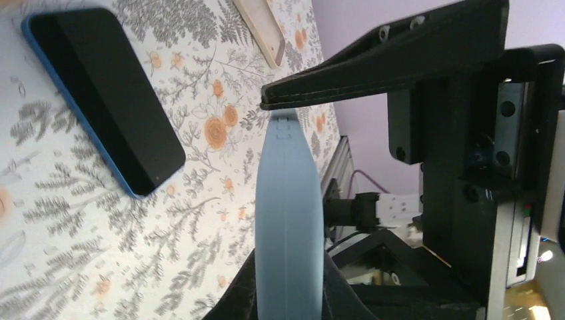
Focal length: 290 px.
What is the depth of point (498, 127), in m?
0.115
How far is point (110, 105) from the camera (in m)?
0.222
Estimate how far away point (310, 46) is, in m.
0.674
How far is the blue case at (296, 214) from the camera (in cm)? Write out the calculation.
Physical size ≈ 1.5 cm
Endpoints: (256, 214), (322, 214)
Apparent size = 322 - 256 = 66 px
Distance from the camera = focal length · physical size / apparent size = 290 · 1.5 / 66 = 6.6 cm
